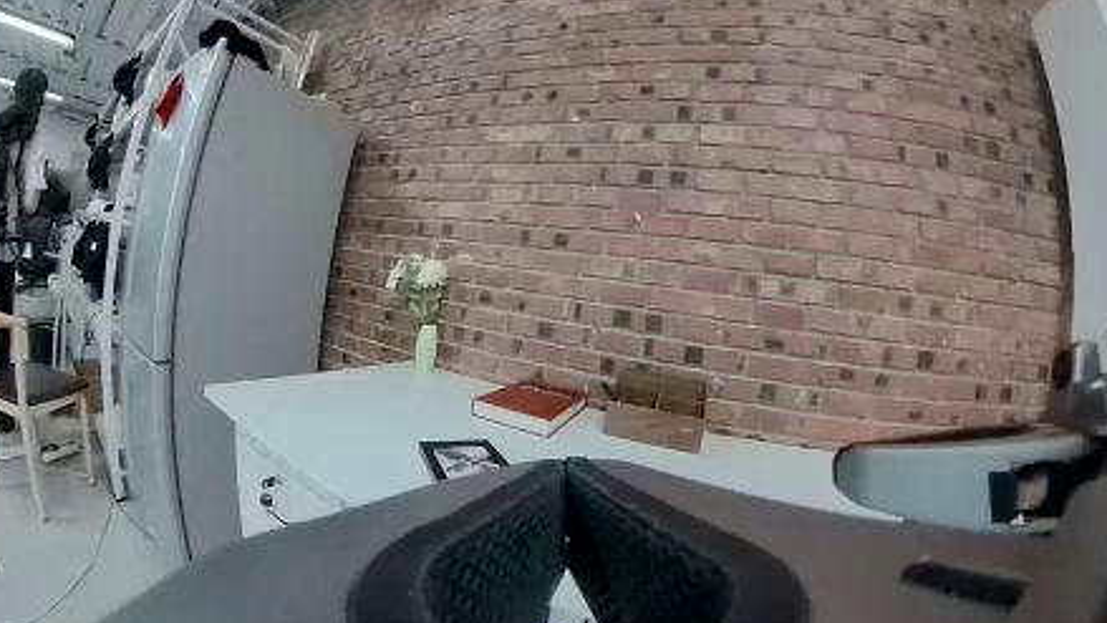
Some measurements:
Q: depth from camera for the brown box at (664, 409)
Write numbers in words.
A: twenty-nine inches
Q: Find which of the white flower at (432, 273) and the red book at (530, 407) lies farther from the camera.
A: the white flower
